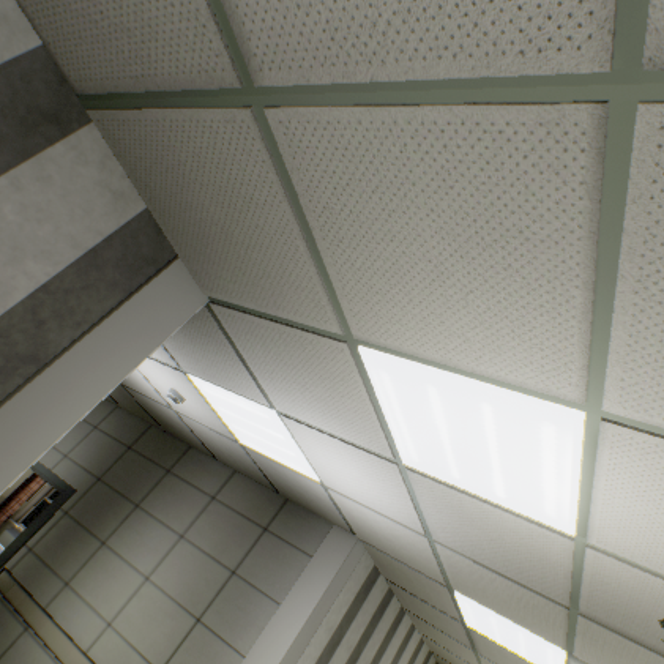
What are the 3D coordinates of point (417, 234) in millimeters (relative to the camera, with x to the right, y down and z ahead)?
(259, -283, 1495)

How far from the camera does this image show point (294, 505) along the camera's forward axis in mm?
5152

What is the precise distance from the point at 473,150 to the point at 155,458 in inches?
235

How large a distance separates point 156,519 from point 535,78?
5.73 m

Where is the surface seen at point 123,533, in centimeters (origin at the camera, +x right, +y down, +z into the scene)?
(-224, 222, 559)

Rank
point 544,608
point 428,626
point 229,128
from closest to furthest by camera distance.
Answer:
point 229,128 → point 544,608 → point 428,626

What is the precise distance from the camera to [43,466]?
6.78 metres

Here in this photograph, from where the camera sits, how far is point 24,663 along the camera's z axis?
486 cm

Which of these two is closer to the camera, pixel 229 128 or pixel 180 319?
pixel 229 128

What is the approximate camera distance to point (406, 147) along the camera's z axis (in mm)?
1313

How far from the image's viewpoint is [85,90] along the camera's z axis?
2046 mm

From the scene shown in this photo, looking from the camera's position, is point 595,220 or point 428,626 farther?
point 428,626

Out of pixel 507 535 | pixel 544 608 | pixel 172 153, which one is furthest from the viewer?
pixel 544 608

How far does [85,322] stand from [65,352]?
0.16 metres

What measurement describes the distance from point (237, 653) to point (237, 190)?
4077mm

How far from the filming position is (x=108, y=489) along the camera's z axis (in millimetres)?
6148

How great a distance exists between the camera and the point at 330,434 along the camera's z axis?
10.3ft

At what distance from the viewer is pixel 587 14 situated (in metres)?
0.89

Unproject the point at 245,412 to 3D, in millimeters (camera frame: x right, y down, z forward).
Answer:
(-632, 620, 3845)

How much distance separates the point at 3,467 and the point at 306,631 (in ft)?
10.4

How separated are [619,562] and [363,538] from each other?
2788 millimetres

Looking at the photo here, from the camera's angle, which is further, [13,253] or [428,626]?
[428,626]

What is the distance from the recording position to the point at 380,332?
1972 millimetres
